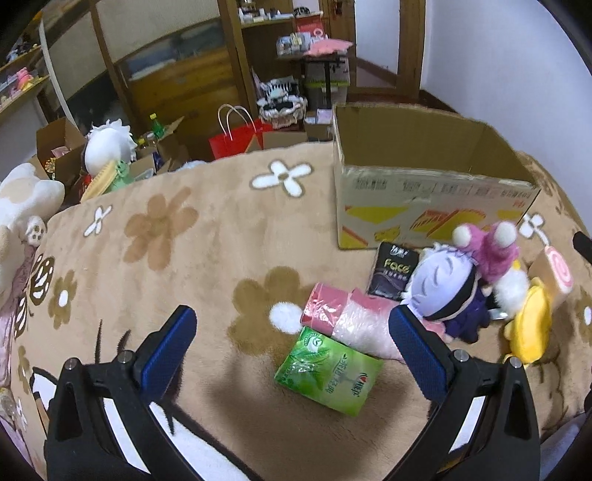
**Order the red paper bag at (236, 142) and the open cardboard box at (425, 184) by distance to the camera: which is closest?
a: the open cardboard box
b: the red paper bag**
a

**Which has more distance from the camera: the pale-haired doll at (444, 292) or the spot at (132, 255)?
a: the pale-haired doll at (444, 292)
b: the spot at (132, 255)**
b

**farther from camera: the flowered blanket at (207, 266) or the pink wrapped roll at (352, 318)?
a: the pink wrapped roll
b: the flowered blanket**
b

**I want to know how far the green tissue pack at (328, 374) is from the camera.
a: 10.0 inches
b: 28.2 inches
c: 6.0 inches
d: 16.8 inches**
c

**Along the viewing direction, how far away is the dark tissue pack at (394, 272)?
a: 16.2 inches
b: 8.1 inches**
b

